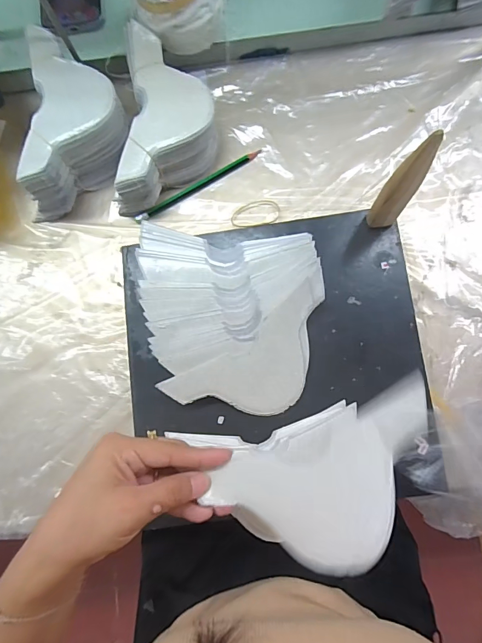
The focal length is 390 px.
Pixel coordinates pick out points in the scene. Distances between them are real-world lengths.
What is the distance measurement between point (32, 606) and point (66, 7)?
61.1 cm

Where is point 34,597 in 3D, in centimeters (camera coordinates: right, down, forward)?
(-12.7, 17.0, 23.7)

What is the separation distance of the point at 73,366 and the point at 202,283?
7.10 inches

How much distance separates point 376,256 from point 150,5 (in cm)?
36.1

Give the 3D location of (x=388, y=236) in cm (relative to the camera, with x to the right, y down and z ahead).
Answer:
(15.9, -9.2, 41.6)

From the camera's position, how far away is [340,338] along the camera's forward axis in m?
0.404

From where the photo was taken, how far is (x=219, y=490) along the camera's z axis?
0.279 meters

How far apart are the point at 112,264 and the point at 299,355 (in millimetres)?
240

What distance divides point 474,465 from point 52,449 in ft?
1.444

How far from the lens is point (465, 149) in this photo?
0.447 m

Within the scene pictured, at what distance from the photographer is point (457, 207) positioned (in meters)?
0.436

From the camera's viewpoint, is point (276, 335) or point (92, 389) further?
point (92, 389)

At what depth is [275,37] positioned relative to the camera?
46.6 centimetres

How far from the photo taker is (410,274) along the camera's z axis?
433 mm

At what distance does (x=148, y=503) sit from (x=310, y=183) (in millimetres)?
375

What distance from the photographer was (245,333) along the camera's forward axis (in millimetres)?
379

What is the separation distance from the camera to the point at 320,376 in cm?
40.0

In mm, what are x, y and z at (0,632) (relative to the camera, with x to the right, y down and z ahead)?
(-151, 195, 242)

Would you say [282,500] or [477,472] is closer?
[282,500]

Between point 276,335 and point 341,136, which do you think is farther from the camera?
point 341,136

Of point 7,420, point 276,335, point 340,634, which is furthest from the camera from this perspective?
point 7,420

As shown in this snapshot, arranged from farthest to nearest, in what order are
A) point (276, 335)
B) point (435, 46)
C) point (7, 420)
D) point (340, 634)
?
point (435, 46)
point (7, 420)
point (276, 335)
point (340, 634)

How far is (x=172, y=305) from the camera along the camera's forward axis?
1.250 ft
